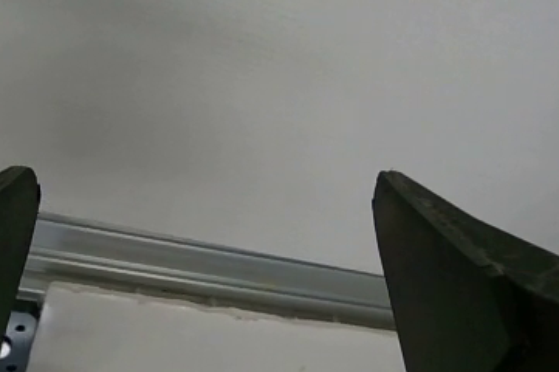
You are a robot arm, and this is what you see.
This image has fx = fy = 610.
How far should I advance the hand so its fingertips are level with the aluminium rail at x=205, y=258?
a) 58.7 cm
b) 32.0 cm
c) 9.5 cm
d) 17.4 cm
c) 9.5 cm
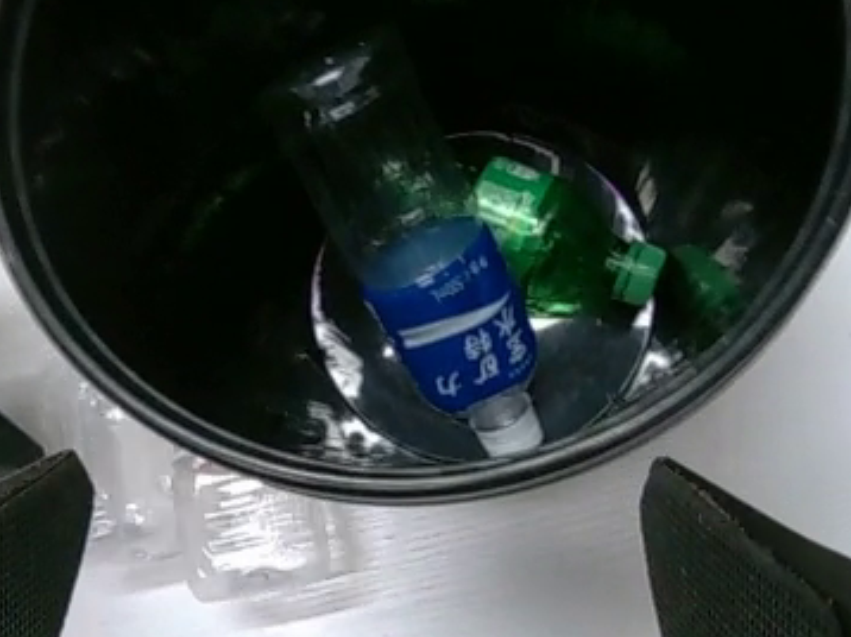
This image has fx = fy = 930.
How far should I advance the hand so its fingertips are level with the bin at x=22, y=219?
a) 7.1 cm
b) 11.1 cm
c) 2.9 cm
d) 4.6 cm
b) 11.1 cm
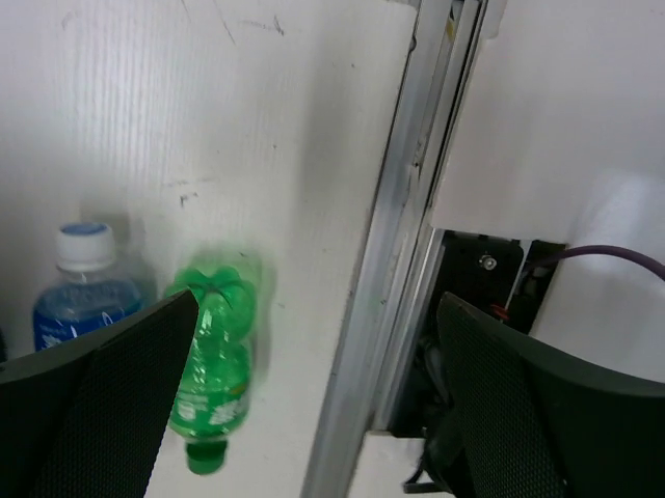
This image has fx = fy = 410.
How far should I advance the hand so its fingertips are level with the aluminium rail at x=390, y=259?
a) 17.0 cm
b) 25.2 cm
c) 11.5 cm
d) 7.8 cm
c) 11.5 cm
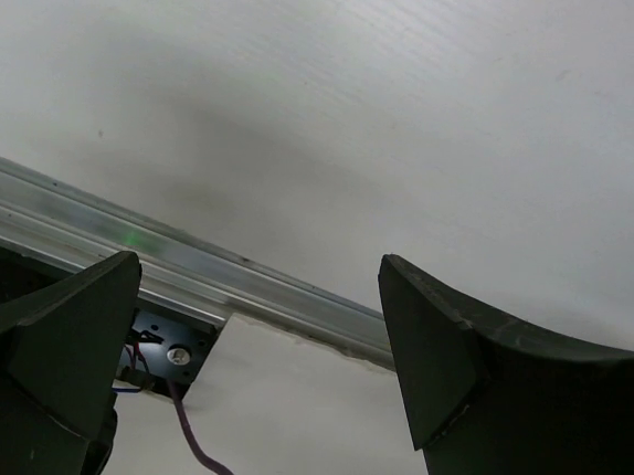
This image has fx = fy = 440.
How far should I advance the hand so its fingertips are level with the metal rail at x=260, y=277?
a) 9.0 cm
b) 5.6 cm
a) 9.0 cm
